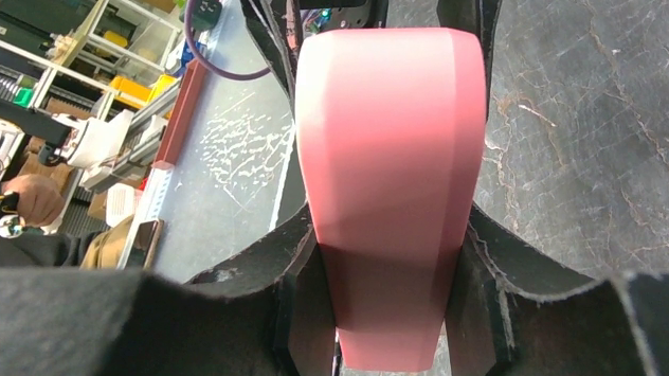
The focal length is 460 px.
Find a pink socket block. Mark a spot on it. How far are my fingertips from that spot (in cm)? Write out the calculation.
Where the fingertips would meet: pixel (391, 188), depth ~ 15.0 cm
Pink socket block: pixel (391, 83), depth ~ 7.0 cm
Ahead = object depth - fingertip depth = 7.0 - 15.0 = -8.0 cm
Right of the fingertips ~ 0.1 cm
Down from the fingertips ~ -2.5 cm
Distance = sqrt(ahead**2 + right**2 + down**2) = sqrt((-8.0)**2 + 0.1**2 + (-2.5)**2) = 8.4 cm
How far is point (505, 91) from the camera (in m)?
0.32
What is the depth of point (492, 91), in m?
0.33
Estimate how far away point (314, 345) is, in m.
0.09
